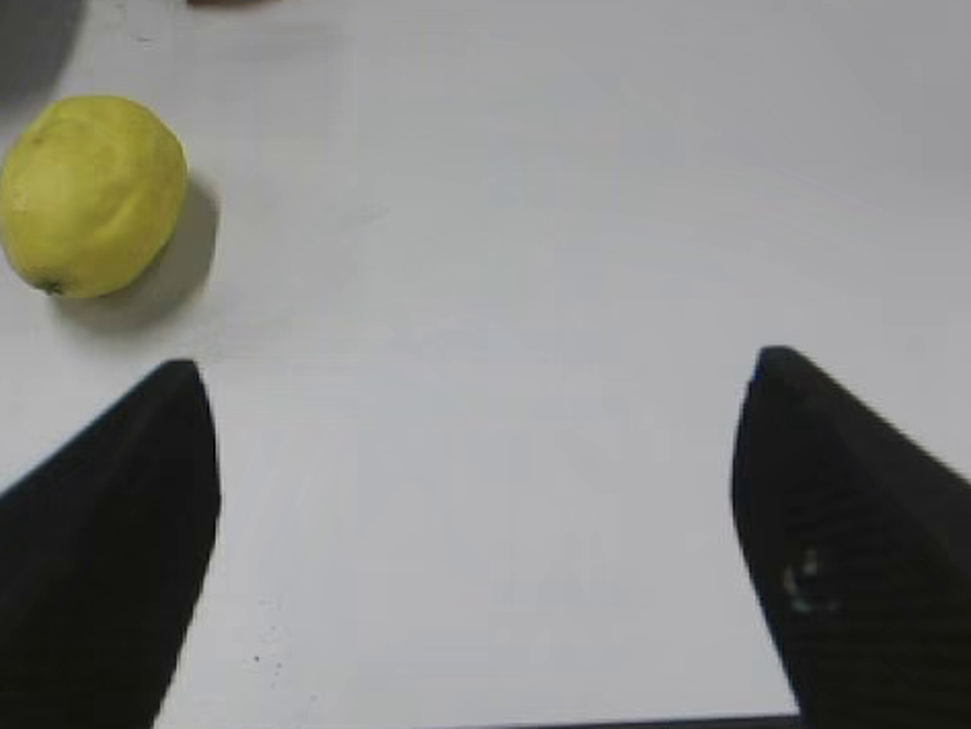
1. Do you know how far the fingertips are from the fruit at (93, 173)?
A) 10.1in
B) 1.7in
C) 3.1in
D) 5.5in
A) 10.1in
